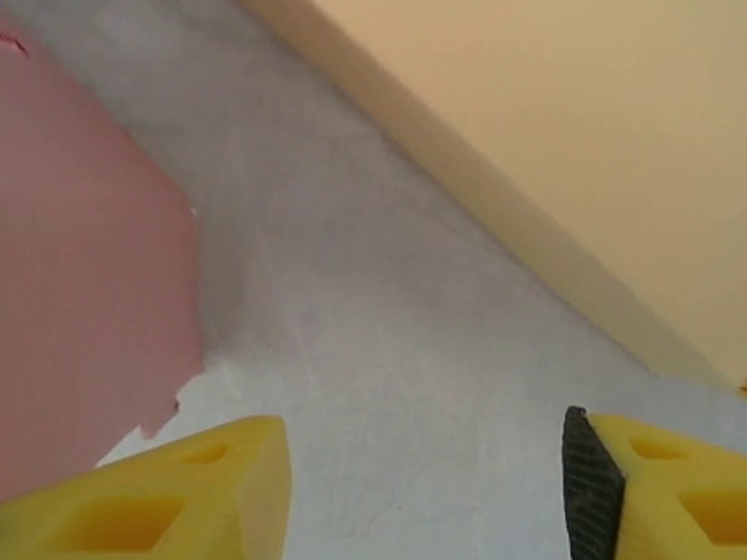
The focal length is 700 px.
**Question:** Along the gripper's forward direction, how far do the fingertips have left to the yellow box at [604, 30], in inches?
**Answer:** 2.6 inches.

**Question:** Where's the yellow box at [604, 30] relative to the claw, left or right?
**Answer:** Right.

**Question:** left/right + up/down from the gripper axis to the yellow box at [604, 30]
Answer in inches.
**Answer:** 1.3 inches right / 1.6 inches up.

